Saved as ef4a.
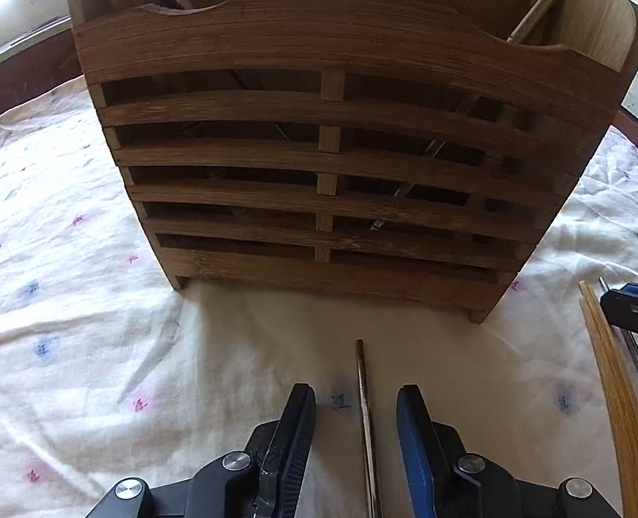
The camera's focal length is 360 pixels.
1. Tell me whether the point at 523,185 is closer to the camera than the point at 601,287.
yep
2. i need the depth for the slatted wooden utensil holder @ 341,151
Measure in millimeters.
95 mm
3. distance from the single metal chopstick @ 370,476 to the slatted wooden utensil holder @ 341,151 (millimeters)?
101 mm
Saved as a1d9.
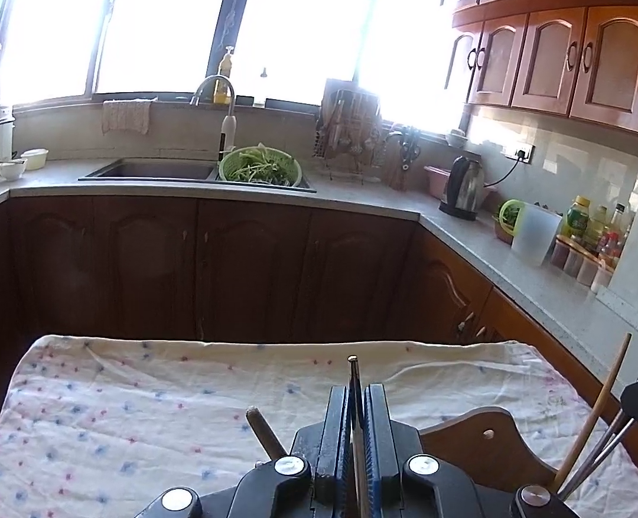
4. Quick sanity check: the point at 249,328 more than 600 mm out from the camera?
yep
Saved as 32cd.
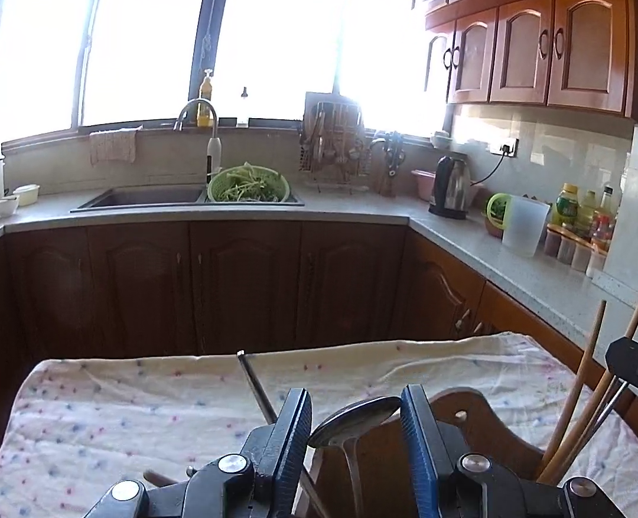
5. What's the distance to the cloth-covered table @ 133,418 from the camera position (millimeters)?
340 mm
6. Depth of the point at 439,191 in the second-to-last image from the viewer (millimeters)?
1461 mm
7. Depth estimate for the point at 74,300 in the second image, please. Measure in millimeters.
1071 mm
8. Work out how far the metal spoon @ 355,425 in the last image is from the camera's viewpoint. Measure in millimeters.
106 mm
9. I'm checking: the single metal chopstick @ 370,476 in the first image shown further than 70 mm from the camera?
yep
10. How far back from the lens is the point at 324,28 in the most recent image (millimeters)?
1593 mm
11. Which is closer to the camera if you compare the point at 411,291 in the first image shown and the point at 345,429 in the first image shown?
the point at 345,429 in the first image shown
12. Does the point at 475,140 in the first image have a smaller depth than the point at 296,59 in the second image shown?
yep
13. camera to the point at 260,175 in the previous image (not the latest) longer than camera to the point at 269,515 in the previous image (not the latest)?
yep
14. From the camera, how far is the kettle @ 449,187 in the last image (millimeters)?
1255 mm
